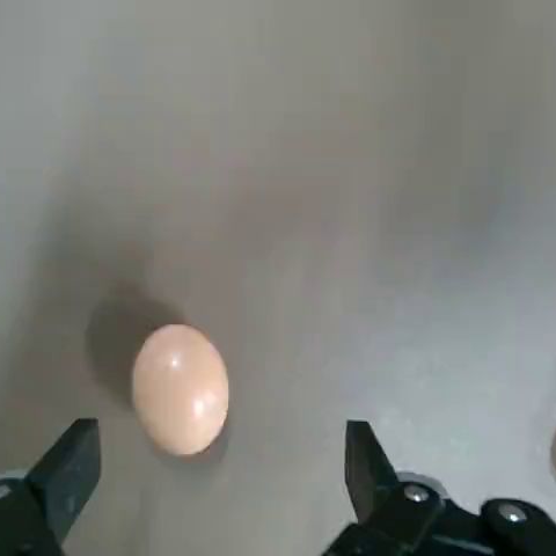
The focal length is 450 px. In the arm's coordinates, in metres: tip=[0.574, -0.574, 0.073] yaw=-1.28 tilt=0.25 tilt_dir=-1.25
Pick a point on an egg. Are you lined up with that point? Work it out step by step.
Egg: at (181, 381)
Spot straight below the gripper: (215, 408)
Offset right in the image ~ -0.013 m
Offset up in the image ~ 0.011 m
Image right, in the arm's axes = (cos(yaw), sin(yaw)) = (cos(-1.28), sin(-1.28)) = (0.287, -0.958)
Image up, in the arm's axes = (-sin(yaw), cos(yaw)) = (0.958, 0.287)
Move = offset right * image right + offset up * image up = -0.013 * (0.287, -0.958) + 0.011 * (0.958, 0.287) = (0.007, 0.016) m
New position = tip + move = (0.574, -0.574) + (0.007, 0.016) = (0.581, -0.558) m
Distance to move = sqrt(0.007**2 + 0.016**2) = 0.017 m
Lined up (within 0.02 m)? 0.017 < 0.02, so yes
